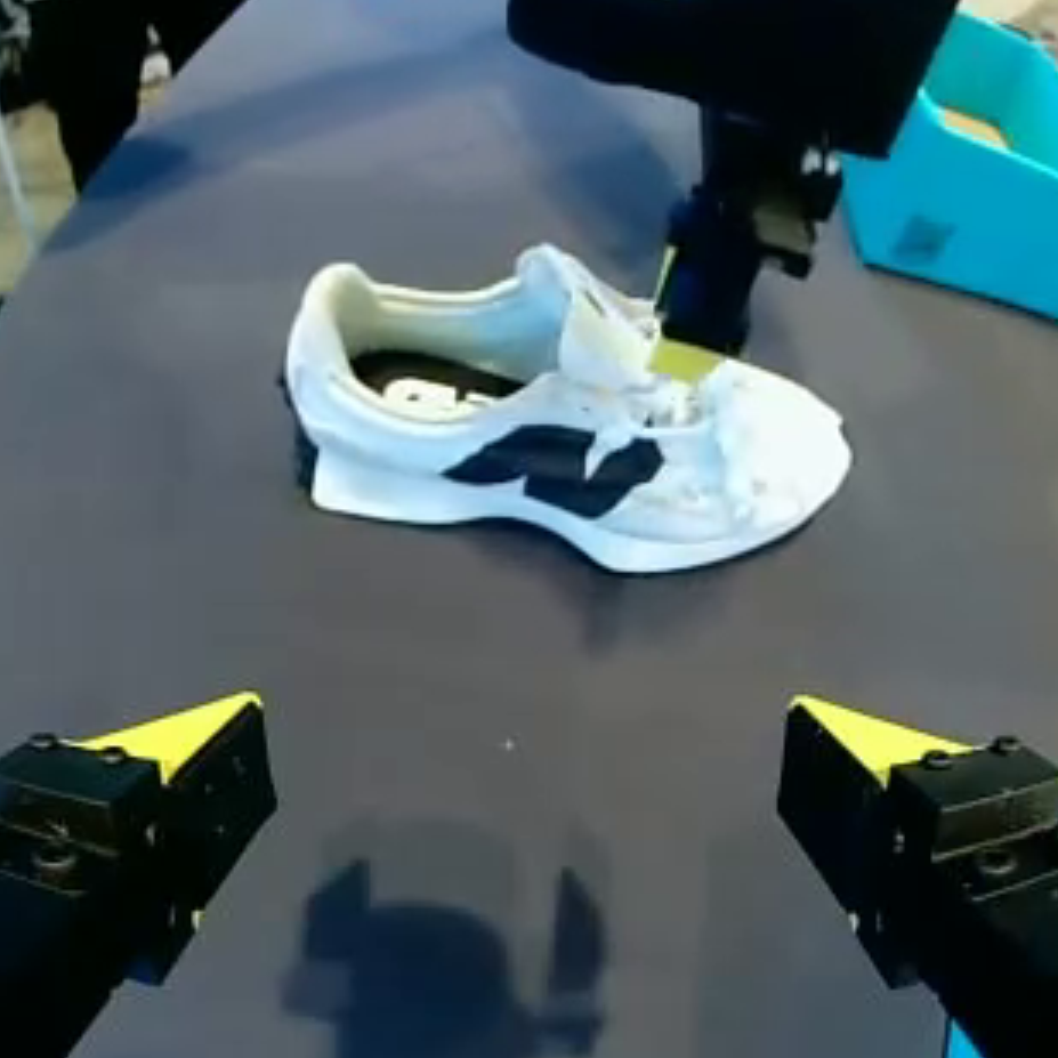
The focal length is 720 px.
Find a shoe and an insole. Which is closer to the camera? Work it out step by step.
Shoe: pixel (611, 446), depth ≈ 32.2 cm
Insole: pixel (422, 385), depth ≈ 36.2 cm
Comparison: 32.2 < 36.2
Answer: shoe
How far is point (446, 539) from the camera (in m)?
0.37
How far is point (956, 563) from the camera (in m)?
0.38
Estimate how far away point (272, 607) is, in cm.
33.5
